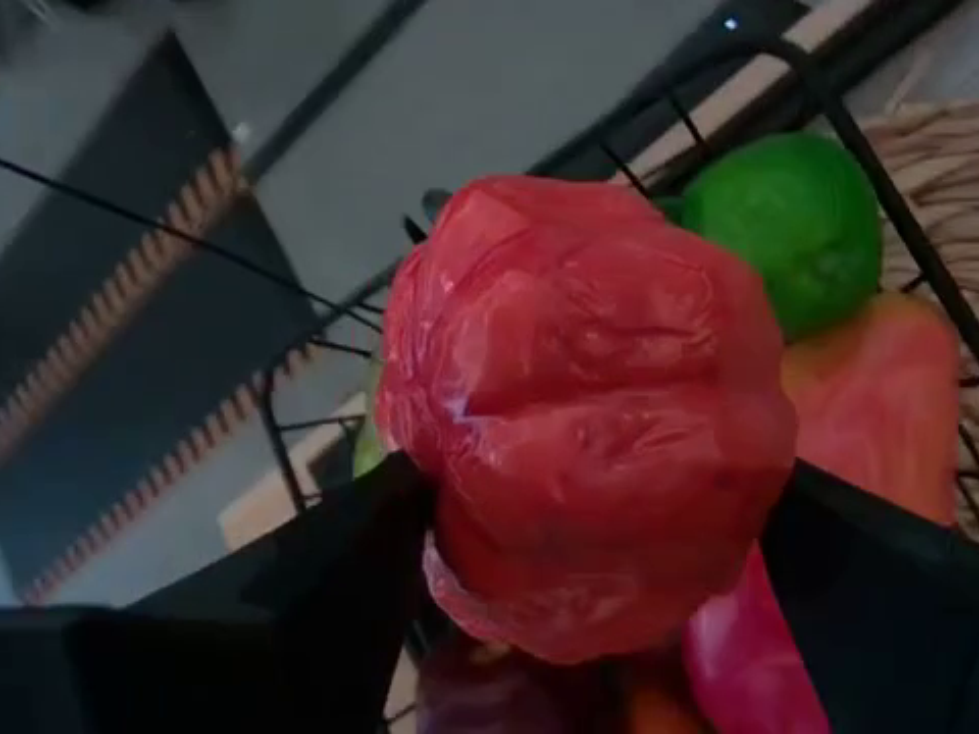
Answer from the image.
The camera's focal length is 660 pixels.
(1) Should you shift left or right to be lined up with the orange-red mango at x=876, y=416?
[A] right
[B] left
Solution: A
